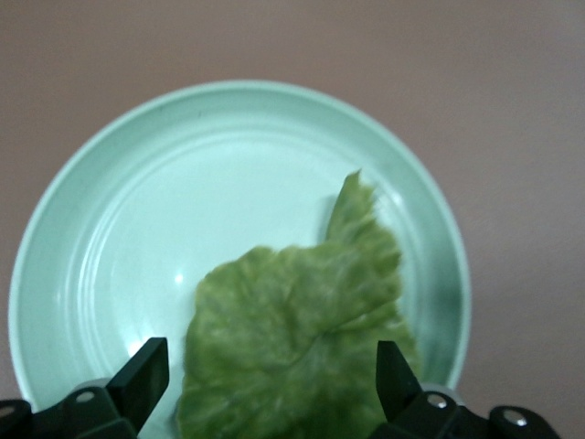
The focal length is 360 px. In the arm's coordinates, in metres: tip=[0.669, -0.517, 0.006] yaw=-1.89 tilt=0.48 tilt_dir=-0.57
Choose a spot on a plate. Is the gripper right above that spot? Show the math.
Plate: pixel (216, 169)
Going straight down, the gripper lands at: (273, 357)
Error right in the picture ~ -0.032 m
Error up in the picture ~ 0.096 m
Picture right, in the arm's axes = (cos(yaw), sin(yaw)) = (cos(-1.89), sin(-1.89)) = (-0.314, -0.949)
Picture up, in the arm's axes = (-sin(yaw), cos(yaw)) = (0.949, -0.314)
Move = error right * picture right + error up * picture up = -0.032 * (-0.314, -0.949) + 0.096 * (0.949, -0.314) = (0.101, 0.000) m
Target = tip + move = (0.669, -0.517) + (0.101, 0.000) = (0.770, -0.517) m
Distance to move = sqrt(0.101**2 + 0.000**2) = 0.101 m
Lined up (within 0.02 m)? 0.101 >= 0.02, so no
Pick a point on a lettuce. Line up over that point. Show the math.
Lettuce: pixel (287, 326)
Going straight down, the gripper lands at: (273, 357)
Error right in the picture ~ 0.005 m
Error up in the picture ~ 0.012 m
Picture right, in the arm's axes = (cos(yaw), sin(yaw)) = (cos(-1.89), sin(-1.89)) = (-0.314, -0.949)
Picture up, in the arm's axes = (-sin(yaw), cos(yaw)) = (0.949, -0.314)
Move = error right * picture right + error up * picture up = 0.005 * (-0.314, -0.949) + 0.012 * (0.949, -0.314) = (0.010, -0.009) m
Target = tip + move = (0.669, -0.517) + (0.010, -0.009) = (0.679, -0.526) m
Distance to move = sqrt(0.010**2 + (-0.009)**2) = 0.013 m
Already lined up (within 0.02 m)? 0.013 < 0.02, so yes
